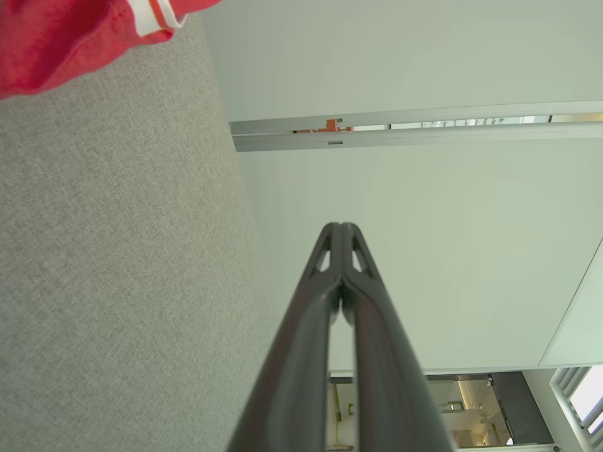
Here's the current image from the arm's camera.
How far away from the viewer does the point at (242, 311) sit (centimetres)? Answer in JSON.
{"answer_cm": 40.9}

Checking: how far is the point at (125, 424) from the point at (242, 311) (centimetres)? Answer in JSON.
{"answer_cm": 20.1}

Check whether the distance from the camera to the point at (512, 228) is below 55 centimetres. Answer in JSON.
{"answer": false}

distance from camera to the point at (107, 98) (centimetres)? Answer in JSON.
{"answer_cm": 20.1}

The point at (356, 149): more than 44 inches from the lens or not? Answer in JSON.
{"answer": false}

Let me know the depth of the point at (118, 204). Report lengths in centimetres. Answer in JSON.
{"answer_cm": 20.9}

